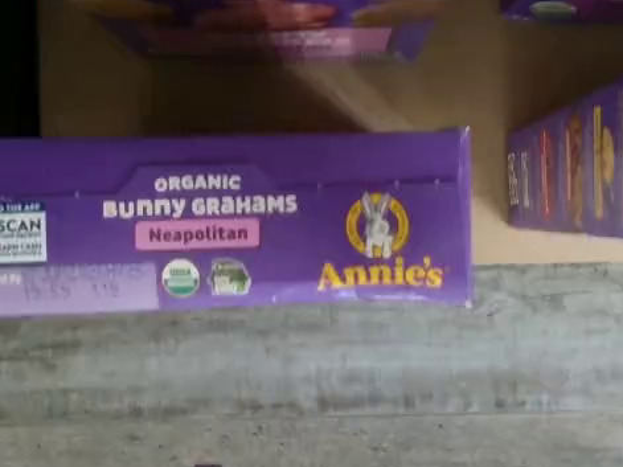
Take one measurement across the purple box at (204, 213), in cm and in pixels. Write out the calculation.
Real size ~ 4.2 cm
Endpoints: (203, 139), (207, 307)
Size in the image = sqrt((207 - 203)**2 + (307 - 139)**2) = 168 px
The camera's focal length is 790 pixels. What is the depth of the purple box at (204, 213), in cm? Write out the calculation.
Depth = focal length * real size / size in the image = 790 * 4.2 / 168 = 19.8 cm
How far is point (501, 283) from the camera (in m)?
0.461
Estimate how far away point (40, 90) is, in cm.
41.5
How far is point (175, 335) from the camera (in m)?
0.475
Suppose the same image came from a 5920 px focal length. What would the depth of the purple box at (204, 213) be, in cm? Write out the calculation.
Depth = focal length * real size / size in the image = 5920 * 4.2 / 168 = 148.0 cm
